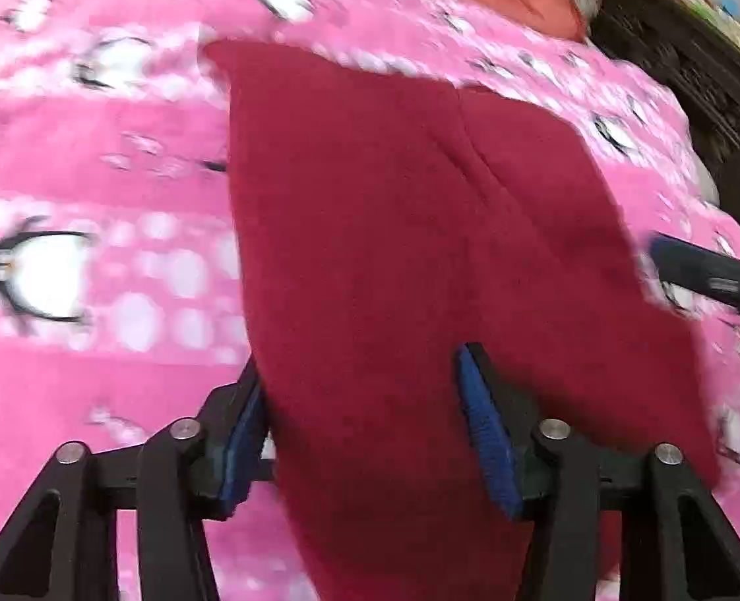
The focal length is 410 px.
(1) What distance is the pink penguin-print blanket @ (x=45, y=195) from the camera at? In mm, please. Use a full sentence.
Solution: In camera coordinates, the pink penguin-print blanket @ (x=45, y=195) has a depth of 136 mm.
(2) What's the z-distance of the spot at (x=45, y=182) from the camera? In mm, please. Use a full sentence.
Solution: The camera sees the spot at (x=45, y=182) at a depth of 138 mm.
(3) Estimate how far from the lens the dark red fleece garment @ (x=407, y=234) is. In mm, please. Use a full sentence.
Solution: The distance between the lens and the dark red fleece garment @ (x=407, y=234) is 130 mm.
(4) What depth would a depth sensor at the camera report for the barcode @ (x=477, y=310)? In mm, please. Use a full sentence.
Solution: I don't see any barcode in this image.
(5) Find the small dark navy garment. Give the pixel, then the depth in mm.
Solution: I can't answer that: there isn't a small dark navy garment in the photo.
